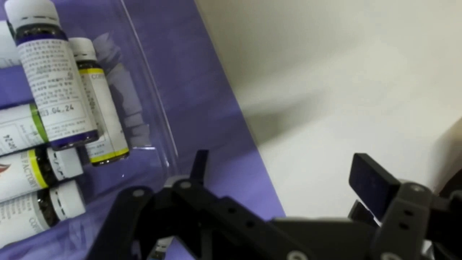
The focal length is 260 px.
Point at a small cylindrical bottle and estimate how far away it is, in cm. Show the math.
Location: (34, 211)
Opposite edges: (30, 193), (44, 230)
Apparent size = sqrt((44 - 30)**2 + (230 - 193)**2) = 40 px
Physical size ~ 2.2 cm
Distance from the camera = focal length * physical size / apparent size = 260 * 2.2 / 40 = 14.3 cm
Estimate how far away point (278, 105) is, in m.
0.260
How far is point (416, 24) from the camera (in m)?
0.383
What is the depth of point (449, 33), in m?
0.430
